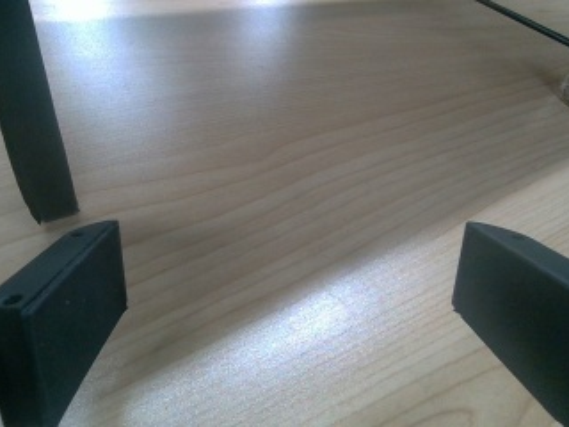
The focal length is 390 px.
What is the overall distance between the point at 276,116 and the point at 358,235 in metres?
0.08

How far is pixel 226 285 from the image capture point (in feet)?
0.43

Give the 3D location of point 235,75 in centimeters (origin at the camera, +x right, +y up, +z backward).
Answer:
(-2.9, 8.0, -22.3)

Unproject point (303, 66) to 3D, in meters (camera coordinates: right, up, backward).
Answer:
(0.011, 0.093, -0.246)

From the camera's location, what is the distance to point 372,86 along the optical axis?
24.8 centimetres

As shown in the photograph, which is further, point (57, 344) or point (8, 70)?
point (8, 70)

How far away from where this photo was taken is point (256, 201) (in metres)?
0.16

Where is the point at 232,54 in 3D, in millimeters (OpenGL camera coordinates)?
(-33, 100, -239)

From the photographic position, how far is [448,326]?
0.14 meters

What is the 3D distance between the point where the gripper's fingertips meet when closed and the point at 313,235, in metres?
0.04

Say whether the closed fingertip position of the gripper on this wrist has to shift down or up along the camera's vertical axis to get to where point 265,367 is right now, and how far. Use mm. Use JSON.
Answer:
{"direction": "down", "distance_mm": 39}

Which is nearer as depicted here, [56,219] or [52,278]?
[52,278]

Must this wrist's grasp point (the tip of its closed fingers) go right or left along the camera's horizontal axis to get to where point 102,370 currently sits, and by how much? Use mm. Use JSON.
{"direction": "left", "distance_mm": 52}

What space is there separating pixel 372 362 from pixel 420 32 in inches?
11.56

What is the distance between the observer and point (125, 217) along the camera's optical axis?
0.460ft

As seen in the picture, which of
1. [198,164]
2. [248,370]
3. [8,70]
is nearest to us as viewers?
[8,70]

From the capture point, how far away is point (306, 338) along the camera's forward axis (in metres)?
0.12

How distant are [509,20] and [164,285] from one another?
436 mm

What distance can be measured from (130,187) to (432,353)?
4.96 inches

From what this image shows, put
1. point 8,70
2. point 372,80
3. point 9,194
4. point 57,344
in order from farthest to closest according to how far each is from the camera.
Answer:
point 372,80 → point 9,194 → point 8,70 → point 57,344

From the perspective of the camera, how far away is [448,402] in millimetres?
122

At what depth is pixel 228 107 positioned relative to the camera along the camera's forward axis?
7.89 inches

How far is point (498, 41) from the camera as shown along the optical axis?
13.77 inches

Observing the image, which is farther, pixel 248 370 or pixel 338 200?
pixel 338 200

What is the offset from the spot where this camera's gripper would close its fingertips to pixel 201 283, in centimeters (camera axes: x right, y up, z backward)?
(-2.9, -1.6, -1.6)

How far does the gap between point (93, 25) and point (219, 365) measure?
8.69 inches

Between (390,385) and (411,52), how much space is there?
0.25 m
